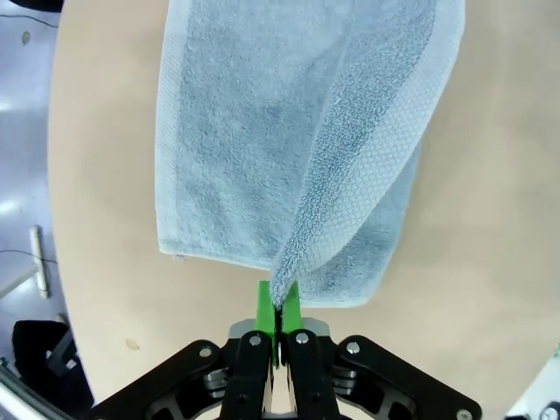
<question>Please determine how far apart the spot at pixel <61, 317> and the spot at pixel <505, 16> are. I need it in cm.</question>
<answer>223.2 cm</answer>
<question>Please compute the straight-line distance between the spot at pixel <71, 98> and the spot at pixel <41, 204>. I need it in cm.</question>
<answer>152.6 cm</answer>
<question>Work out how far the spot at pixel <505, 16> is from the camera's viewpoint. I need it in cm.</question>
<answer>16.1 cm</answer>
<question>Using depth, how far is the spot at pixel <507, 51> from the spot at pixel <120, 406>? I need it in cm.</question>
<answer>30.1 cm</answer>
